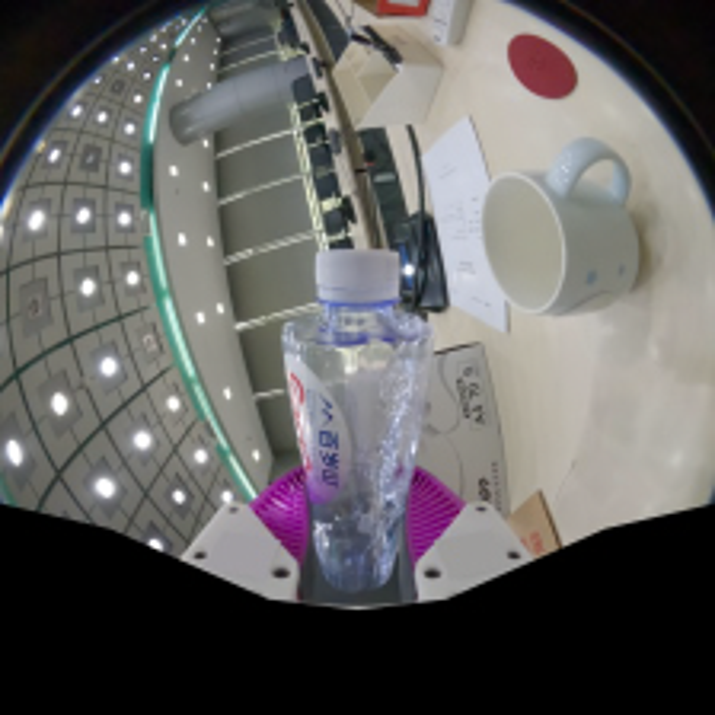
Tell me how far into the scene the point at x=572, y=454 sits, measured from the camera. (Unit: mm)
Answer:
about 215 millimeters
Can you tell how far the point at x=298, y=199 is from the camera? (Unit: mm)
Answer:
about 4819 millimeters
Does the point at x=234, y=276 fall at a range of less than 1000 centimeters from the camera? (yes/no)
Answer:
yes
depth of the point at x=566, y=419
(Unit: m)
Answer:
about 0.226 meters
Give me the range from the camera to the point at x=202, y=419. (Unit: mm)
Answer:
about 3188 millimeters
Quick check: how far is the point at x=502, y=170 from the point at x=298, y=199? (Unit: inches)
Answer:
about 220.6 inches
